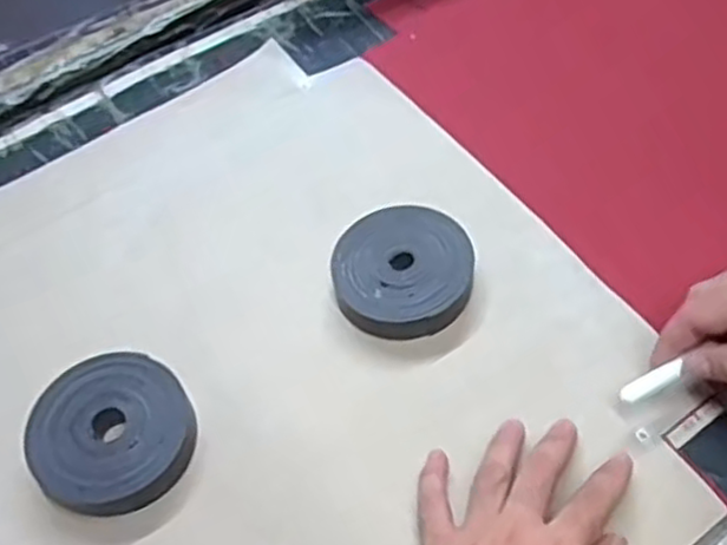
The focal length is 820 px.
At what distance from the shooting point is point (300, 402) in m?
0.542

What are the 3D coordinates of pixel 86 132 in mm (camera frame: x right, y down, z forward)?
(-233, -118, 698)

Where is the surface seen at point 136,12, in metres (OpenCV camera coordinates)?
(-0.206, -0.236, 0.749)

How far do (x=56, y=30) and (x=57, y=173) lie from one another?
0.549ft

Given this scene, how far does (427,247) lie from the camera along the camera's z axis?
57.0cm

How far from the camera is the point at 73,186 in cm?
66.6

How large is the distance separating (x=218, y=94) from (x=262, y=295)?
20.9cm

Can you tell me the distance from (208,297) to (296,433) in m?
0.129

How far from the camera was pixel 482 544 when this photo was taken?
432 mm

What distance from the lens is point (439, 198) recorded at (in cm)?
60.2

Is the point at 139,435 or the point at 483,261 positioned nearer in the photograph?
the point at 139,435

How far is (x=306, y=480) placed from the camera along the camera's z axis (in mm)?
511

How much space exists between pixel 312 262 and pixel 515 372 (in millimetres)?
169

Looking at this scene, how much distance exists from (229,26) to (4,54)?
0.643ft

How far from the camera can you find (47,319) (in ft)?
1.948

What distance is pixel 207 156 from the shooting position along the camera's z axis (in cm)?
66.9

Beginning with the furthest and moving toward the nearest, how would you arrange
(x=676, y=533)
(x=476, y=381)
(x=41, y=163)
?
1. (x=41, y=163)
2. (x=476, y=381)
3. (x=676, y=533)

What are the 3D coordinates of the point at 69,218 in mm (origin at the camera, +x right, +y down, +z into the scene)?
(-229, -42, 647)

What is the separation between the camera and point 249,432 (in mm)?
530

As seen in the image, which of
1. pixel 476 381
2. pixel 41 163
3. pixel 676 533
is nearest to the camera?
pixel 676 533

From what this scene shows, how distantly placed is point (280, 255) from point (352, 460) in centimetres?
16.9

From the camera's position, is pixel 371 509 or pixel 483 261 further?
pixel 483 261

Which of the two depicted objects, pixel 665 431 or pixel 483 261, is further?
pixel 483 261
